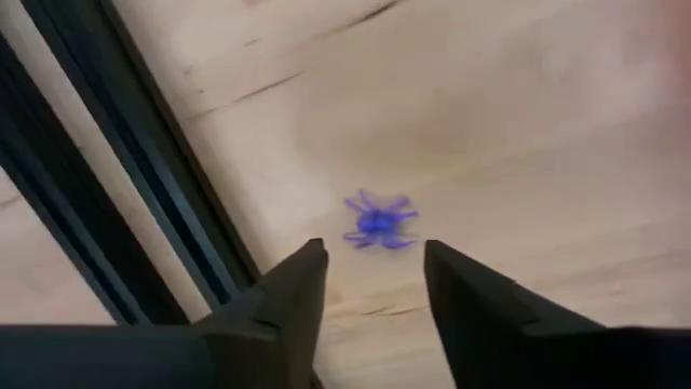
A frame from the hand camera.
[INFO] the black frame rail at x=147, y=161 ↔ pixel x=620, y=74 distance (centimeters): 18.0
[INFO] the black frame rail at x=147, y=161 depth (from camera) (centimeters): 14.2
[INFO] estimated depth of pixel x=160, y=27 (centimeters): 13.4
